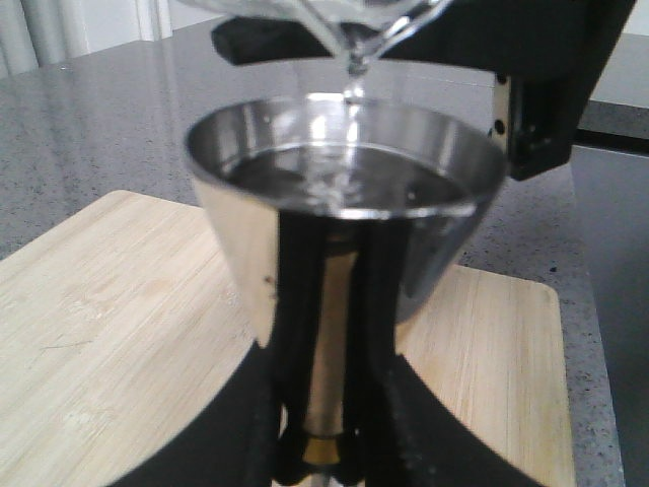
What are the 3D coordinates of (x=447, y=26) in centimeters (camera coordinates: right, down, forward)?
(2.6, -4.1, 10.6)

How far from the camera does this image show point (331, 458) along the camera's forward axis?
0.088 meters

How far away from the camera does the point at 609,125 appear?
635 millimetres

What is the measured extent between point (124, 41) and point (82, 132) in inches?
14.46

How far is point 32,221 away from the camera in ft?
1.084

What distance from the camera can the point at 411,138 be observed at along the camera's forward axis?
0.397 ft

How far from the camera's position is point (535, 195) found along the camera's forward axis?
400 mm

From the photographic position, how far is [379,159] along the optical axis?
0.393 ft

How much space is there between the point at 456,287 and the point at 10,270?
0.749ft

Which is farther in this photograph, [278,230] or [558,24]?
[558,24]

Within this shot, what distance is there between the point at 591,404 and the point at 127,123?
44.4 centimetres

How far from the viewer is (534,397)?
0.203 metres

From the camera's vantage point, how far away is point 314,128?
11.8cm

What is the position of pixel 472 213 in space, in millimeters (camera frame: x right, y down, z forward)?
(25, -2, 87)

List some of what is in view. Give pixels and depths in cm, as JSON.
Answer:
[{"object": "steel jigger", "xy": [340, 217], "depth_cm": 6.6}]

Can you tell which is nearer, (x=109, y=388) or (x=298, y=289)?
(x=298, y=289)

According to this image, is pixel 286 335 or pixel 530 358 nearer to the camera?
pixel 286 335

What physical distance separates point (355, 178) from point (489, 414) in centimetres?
12.8
